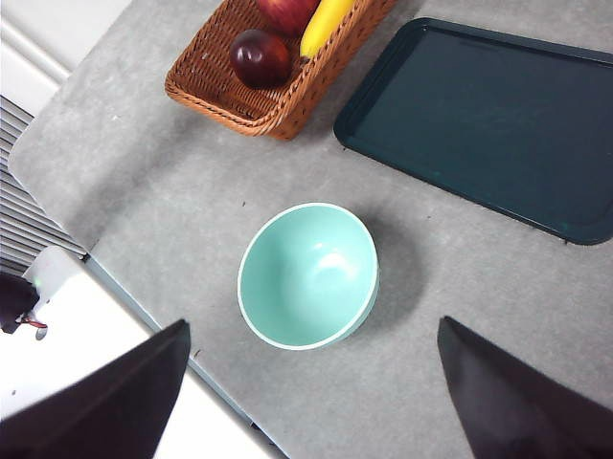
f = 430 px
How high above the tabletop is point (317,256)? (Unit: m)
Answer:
Approx. 0.017 m.
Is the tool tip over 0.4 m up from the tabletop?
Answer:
Nope.
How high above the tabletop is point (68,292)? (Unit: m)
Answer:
Approx. 0.000 m.
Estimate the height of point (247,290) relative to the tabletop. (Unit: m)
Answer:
Approx. 0.074 m.
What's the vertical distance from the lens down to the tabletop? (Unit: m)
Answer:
Approx. 0.345 m.
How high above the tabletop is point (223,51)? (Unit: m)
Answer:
Approx. 0.030 m.
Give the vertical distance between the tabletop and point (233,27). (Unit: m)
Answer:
Approx. 0.039 m.
